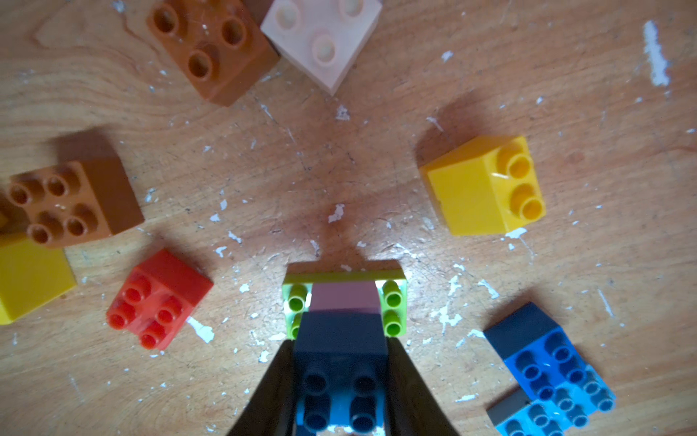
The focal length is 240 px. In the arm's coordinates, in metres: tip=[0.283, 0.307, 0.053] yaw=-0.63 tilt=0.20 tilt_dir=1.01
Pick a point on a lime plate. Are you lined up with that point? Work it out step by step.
Lime plate: at (394, 302)
Going straight down, the gripper lands at: (342, 351)
Error right in the image: about 0.025 m
Error up in the image: about 0.002 m
Image right, in the arm's axes = (cos(yaw), sin(yaw)) = (cos(-0.63), sin(-0.63)) = (0.808, -0.589)
Image up, in the arm's axes = (-sin(yaw), cos(yaw)) = (0.589, 0.808)
Move = error right * image right + error up * image up = 0.025 * (0.808, -0.589) + 0.002 * (0.589, 0.808) = (0.021, -0.013) m
New position = tip + move = (0.283, 0.307) + (0.021, -0.013) = (0.304, 0.294) m
Distance to move = sqrt(0.021^2 + (-0.013)^2) = 0.025 m
Lined up (within 0.02 m)? 0.025 >= 0.02, so no
